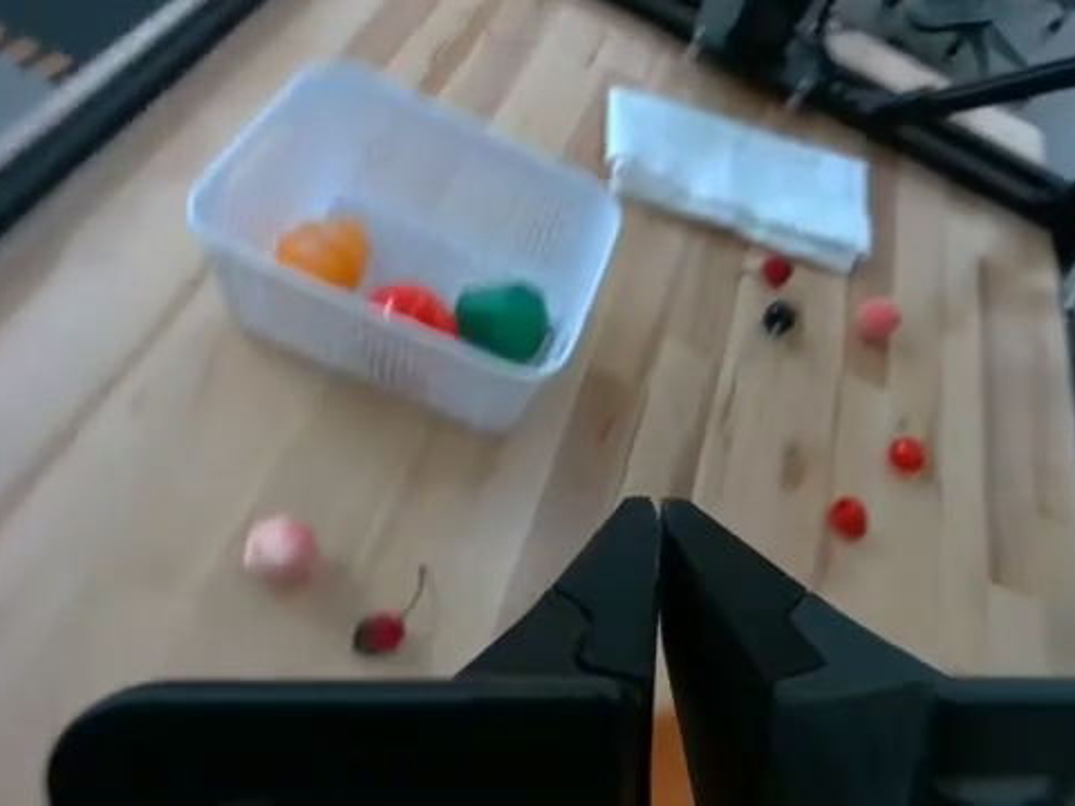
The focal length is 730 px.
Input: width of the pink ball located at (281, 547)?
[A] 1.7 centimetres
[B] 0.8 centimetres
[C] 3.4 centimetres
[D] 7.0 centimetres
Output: [C]
